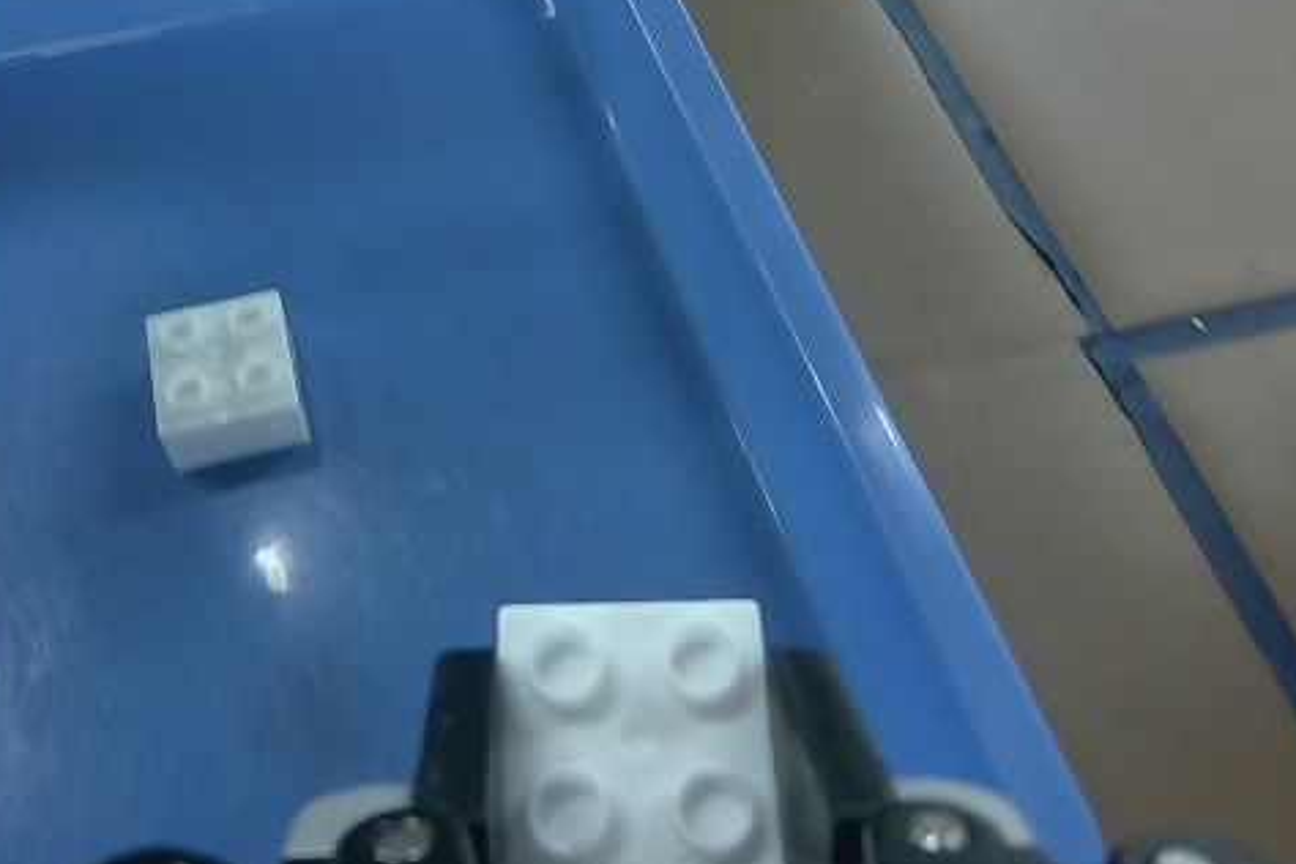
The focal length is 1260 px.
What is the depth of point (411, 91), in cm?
36.7
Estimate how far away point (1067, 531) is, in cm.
29.2
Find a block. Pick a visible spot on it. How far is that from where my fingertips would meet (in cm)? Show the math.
Where the fingertips would meet: at (634, 737), depth ≈ 16.0 cm
Block: at (632, 775), depth ≈ 13.7 cm
Forward = object depth − fingertip depth = 13.7 − 16.0 = -2.3 cm
Right of the fingertips ≈ -0.2 cm
Down from the fingertips ≈ -0.5 cm
Straight-line distance = √(forward² + right² + down²) = √((-2.3)² + (-0.2)² + (-0.5)²) = 2.4 cm
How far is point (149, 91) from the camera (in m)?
0.37
